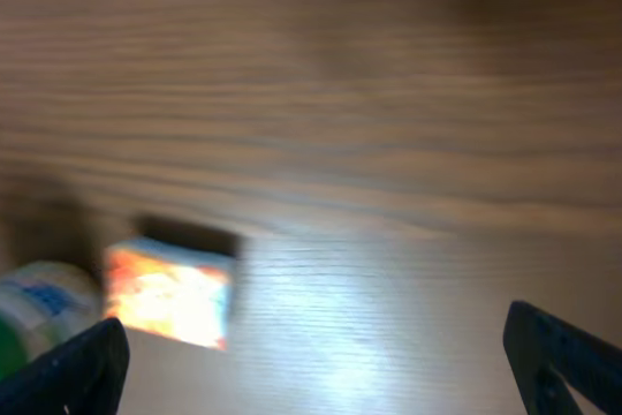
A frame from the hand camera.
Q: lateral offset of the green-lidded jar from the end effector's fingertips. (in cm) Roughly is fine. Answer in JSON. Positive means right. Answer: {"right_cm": -15}
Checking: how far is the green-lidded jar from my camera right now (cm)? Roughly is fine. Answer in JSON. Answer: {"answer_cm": 21}
